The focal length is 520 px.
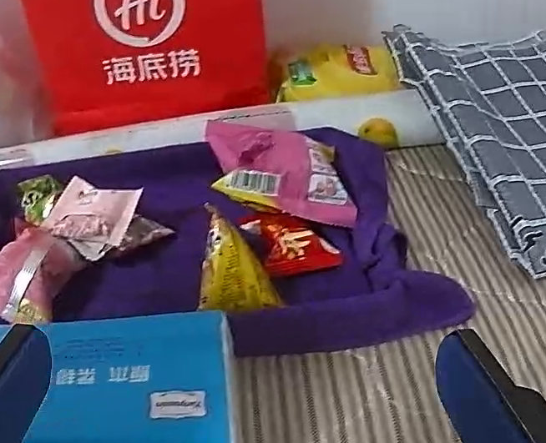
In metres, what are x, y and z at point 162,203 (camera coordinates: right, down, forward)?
(-0.095, -0.015, 0.435)

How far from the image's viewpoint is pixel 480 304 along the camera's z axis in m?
0.335

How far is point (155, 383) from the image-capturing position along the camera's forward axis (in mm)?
236

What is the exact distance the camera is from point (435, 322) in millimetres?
320

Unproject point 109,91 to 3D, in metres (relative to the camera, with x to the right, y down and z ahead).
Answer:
(-0.162, -0.129, 0.481)

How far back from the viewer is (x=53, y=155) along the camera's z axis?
445mm

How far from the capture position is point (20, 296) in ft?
1.028

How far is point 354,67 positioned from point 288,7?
0.344ft

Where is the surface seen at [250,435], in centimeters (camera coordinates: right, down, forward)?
(-1.1, 12.2, 27.5)

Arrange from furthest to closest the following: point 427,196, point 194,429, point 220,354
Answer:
point 427,196 > point 220,354 > point 194,429

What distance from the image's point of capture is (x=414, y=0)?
55.6 centimetres

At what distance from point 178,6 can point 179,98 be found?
94 millimetres

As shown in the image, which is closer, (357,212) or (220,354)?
(220,354)

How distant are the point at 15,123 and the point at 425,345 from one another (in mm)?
446

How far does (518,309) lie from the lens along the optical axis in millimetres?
326

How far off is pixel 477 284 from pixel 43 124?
1.516 feet

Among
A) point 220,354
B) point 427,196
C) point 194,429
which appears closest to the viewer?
point 194,429

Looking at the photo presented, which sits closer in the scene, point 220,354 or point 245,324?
point 220,354

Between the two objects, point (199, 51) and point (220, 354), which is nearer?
point (220, 354)

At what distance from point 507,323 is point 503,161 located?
0.441ft

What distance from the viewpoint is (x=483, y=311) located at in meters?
0.329

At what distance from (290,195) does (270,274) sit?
0.190 ft

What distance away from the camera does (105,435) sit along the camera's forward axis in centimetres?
21.5
